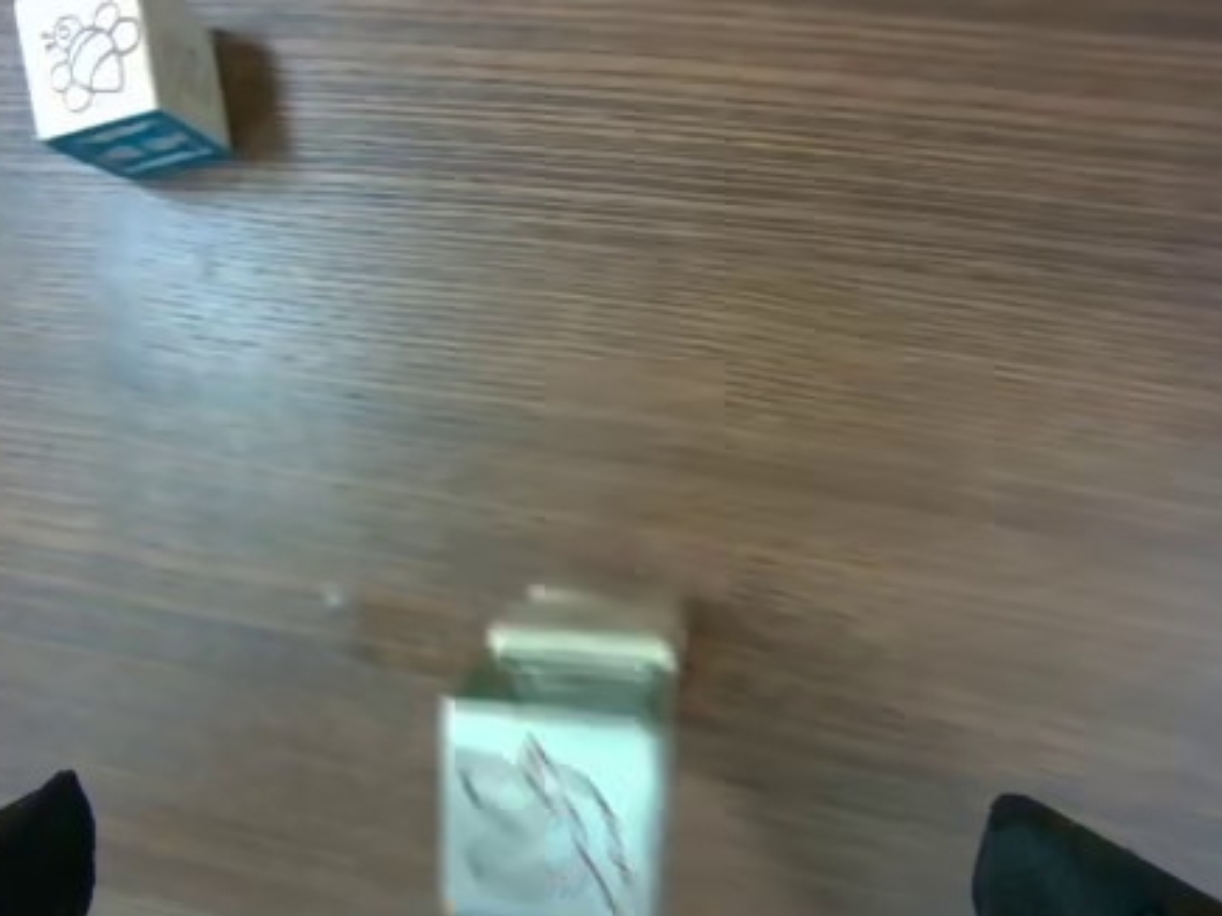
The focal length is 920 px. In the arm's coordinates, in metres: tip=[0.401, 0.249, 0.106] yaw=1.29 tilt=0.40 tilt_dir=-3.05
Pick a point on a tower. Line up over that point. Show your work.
Tower: pixel (546, 802)
Going straight down, the gripper lands at: (566, 756)
Offset right in the picture ≈ -0.003 m
Offset up in the picture ≈ -0.006 m
Picture right, in the arm's axes = (cos(yaw), sin(yaw)) = (cos(1.29), sin(1.29)) = (0.277, 0.961)
Picture up, in the arm's axes = (-sin(yaw), cos(yaw)) = (-0.961, 0.277)
Move = offset right × picture right + offset up × picture up = -0.003 × (0.277, 0.961) + (-0.006) × (-0.961, 0.277) = (0.005, -0.005) m
New position = tip + move = (0.401, 0.249) + (0.005, -0.005) = (0.406, 0.244) m
Distance to move = √(0.005² + (-0.005)²) = 0.007 m
Lined up to begin with (within 0.02 m)? 0.007 < 0.02, so yes
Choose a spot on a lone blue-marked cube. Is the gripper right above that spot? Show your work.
Lone blue-marked cube: pixel (127, 82)
Going straight down, the gripper lands at: (566, 756)
Offset right in the picture ≈ -0.102 m
Offset up in the picture ≈ 0.117 m
Picture right, in the arm's axes = (cos(yaw), sin(yaw)) = (cos(1.29), sin(1.29)) = (0.277, 0.961)
Picture up, in the arm's axes = (-sin(yaw), cos(yaw)) = (-0.961, 0.277)
Move = offset right × picture right + offset up × picture up = -0.102 × (0.277, 0.961) + 0.117 × (-0.961, 0.277) = (-0.141, -0.066) m
New position = tip + move = (0.401, 0.249) + (-0.141, -0.066) = (0.260, 0.183) m
Distance to move = √((-0.141)² + (-0.066)²) = 0.156 m
Lined up (within 0.02 m)? 0.156 ≥ 0.02, so no
